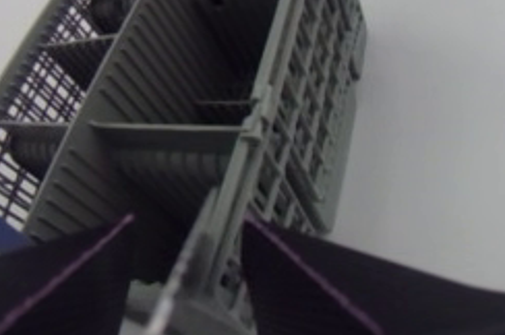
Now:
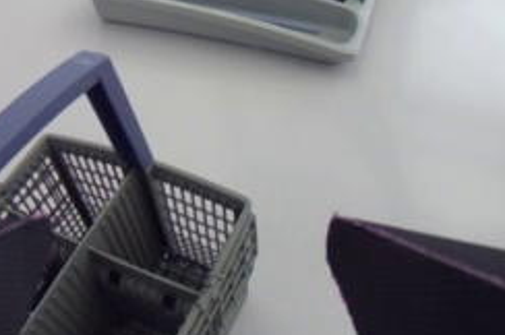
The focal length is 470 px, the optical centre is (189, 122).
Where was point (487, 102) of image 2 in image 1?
out of view
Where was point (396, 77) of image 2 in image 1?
out of view
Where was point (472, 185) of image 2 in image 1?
out of view
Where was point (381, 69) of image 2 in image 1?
out of view
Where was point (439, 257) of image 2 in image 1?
on the gripper
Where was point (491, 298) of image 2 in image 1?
on the gripper
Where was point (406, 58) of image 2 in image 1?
out of view
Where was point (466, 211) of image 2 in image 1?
out of view
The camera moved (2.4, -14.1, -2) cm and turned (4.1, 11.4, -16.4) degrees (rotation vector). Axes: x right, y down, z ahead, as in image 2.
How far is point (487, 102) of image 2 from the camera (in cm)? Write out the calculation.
In image 1: out of view, so can't triangulate
Depth ≈ 42.9 cm
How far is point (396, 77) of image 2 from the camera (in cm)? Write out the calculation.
In image 1: out of view, so can't triangulate
Depth ≈ 47.3 cm
